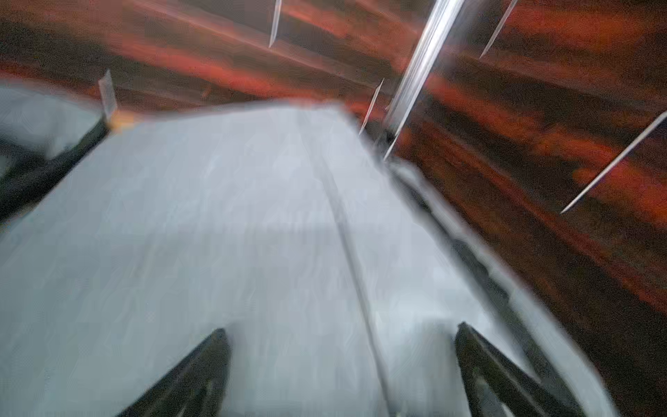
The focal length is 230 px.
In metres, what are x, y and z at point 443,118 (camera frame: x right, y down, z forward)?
(0.220, -0.165, 0.463)

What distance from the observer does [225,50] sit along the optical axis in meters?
0.377

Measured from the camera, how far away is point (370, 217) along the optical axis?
15.5 cm

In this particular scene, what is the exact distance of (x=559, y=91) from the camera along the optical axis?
12.24 inches

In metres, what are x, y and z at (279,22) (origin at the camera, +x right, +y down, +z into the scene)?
(-0.086, -0.278, 0.376)

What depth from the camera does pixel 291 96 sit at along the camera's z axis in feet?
1.497

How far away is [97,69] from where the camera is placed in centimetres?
34.1

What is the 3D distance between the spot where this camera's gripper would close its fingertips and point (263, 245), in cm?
6.2

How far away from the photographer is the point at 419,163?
506 millimetres

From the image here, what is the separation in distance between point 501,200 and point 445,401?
1.211 ft

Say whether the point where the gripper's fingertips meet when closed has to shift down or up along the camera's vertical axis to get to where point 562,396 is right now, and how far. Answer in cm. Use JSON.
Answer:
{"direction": "down", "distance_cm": 2.9}

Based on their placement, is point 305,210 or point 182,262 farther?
point 305,210

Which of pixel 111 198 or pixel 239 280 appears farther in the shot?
pixel 111 198

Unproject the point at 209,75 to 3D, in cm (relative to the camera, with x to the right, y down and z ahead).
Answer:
(-20.6, -20.6, 39.1)

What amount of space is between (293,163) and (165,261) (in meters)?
0.108

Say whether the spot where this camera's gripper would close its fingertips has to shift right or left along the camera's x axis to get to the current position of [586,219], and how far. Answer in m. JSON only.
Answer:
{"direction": "right", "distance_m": 0.305}

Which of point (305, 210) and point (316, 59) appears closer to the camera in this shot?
point (305, 210)

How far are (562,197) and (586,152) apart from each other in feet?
0.178

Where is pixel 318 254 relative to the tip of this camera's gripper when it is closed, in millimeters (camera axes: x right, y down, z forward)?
(-9, -26, 36)

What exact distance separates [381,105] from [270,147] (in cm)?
40.1

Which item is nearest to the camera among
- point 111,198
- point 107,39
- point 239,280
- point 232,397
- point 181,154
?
point 232,397

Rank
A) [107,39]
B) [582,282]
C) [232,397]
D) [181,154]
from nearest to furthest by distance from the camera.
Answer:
[232,397] < [181,154] < [582,282] < [107,39]

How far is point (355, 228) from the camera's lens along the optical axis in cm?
14.7

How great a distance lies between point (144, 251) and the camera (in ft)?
0.408

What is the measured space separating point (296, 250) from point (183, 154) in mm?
133

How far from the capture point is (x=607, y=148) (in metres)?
0.266

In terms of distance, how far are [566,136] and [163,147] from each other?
459 mm
